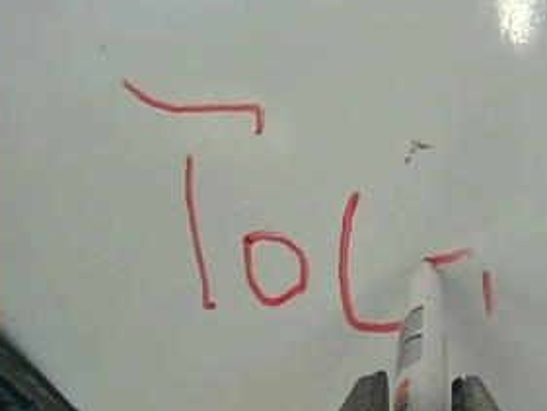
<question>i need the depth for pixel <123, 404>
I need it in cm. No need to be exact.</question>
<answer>~28 centimeters</answer>
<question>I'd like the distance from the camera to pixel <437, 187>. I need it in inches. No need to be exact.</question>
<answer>~8 inches</answer>
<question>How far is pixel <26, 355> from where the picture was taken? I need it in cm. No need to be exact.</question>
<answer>~30 centimeters</answer>
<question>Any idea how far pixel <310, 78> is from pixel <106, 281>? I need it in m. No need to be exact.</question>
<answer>~0.10 meters</answer>
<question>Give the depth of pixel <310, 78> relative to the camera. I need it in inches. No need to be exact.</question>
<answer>~9 inches</answer>
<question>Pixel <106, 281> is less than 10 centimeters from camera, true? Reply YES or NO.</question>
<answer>NO</answer>
